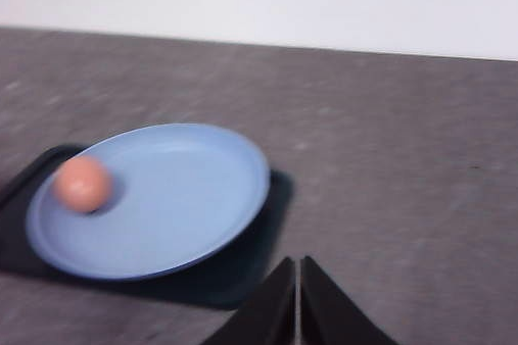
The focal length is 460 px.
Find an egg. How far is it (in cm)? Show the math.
Position in the image: (84, 182)
Opposite edges: (62, 164), (103, 204)
Size in pixels = sqrt((103 - 62)^2 + (204 - 164)^2) = 57 px
Actual size: about 5.1 cm
Depth = focal length * actual size / size in pixels = 460 * 5.1 / 57 = 41.2 cm
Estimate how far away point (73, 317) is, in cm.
33.9
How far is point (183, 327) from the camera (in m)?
0.334
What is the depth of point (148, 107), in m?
0.582
